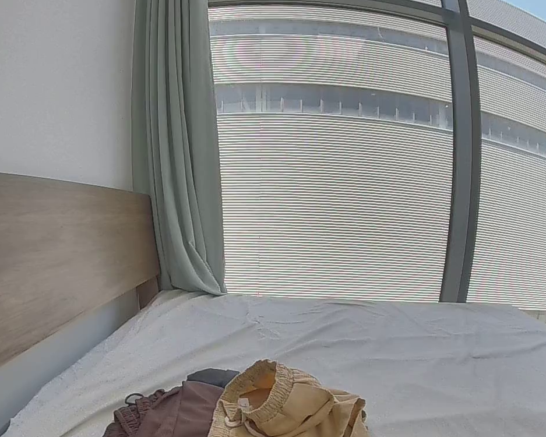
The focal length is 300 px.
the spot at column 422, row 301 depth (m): 1.48
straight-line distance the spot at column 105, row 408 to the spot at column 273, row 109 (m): 1.49
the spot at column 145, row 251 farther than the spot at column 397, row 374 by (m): 0.60
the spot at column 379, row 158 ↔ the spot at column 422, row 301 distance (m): 0.78
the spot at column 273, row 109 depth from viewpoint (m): 1.58
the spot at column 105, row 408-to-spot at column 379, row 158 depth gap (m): 1.19
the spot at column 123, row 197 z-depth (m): 1.12
